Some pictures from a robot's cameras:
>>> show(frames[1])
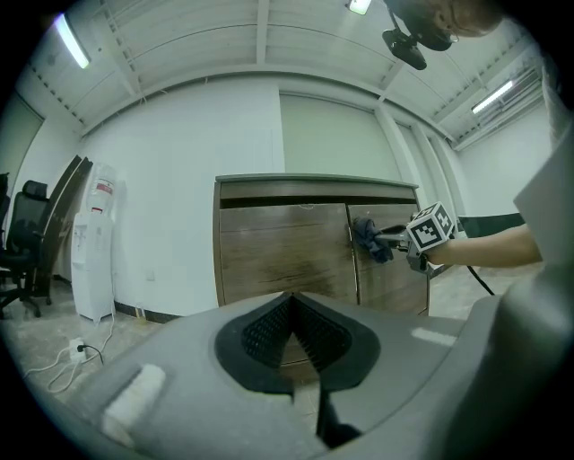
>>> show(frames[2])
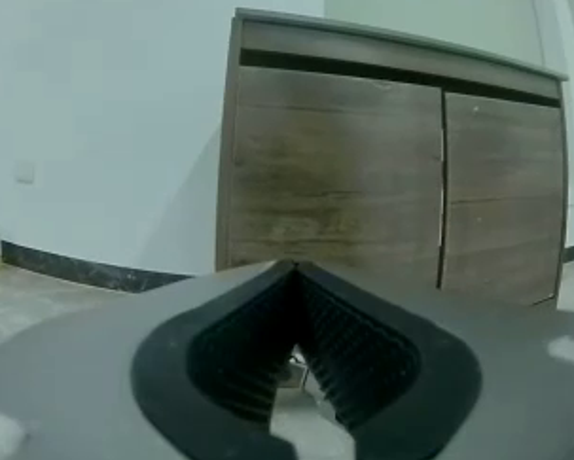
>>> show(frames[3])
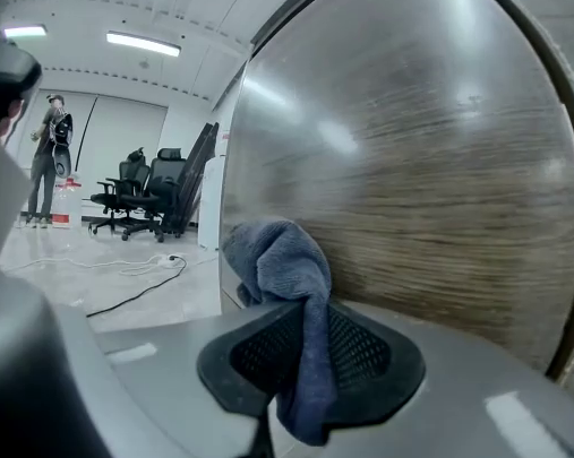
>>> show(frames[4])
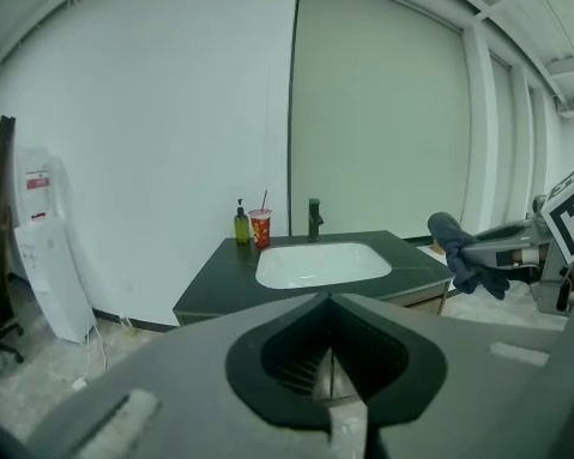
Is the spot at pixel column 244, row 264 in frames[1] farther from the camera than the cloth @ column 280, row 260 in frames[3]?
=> yes
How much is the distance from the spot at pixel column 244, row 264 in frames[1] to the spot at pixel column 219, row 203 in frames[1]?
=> 17.1 cm
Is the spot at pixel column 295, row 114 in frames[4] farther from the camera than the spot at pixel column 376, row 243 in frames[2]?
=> yes
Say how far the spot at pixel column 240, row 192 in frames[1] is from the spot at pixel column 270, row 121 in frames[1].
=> 111.0 cm
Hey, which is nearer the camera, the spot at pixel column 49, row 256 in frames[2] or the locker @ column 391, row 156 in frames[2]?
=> the locker @ column 391, row 156 in frames[2]
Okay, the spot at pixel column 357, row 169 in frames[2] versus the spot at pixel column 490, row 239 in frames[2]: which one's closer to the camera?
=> the spot at pixel column 357, row 169 in frames[2]
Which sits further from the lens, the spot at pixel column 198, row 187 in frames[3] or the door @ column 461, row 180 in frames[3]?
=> the spot at pixel column 198, row 187 in frames[3]
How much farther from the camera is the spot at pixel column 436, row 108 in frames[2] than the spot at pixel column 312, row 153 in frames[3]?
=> 30.8 cm
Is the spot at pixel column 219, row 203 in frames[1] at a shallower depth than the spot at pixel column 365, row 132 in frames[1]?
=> yes
